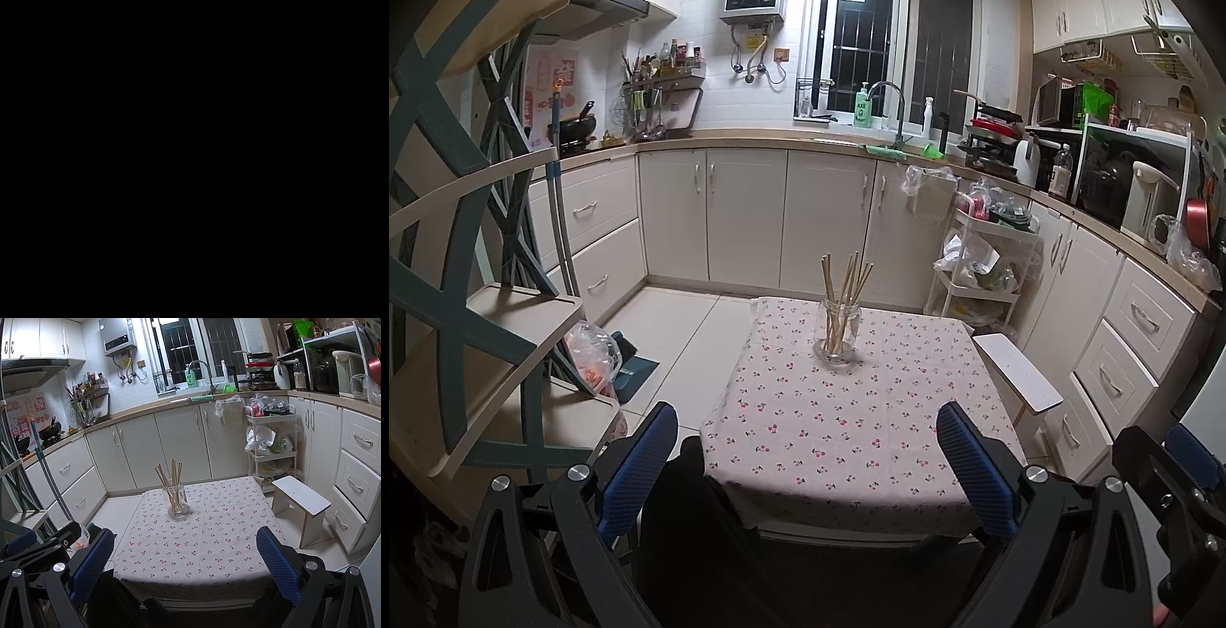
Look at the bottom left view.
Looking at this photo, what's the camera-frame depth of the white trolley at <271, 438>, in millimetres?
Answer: Around 1085 mm
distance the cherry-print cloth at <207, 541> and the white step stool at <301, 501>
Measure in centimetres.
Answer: Around 61.8 cm
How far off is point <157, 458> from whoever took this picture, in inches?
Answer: Around 61.3 in
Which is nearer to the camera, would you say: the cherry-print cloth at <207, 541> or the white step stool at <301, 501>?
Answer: The cherry-print cloth
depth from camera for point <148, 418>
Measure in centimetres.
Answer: Around 139.2 cm
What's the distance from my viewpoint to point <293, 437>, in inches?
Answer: Around 44.9 in
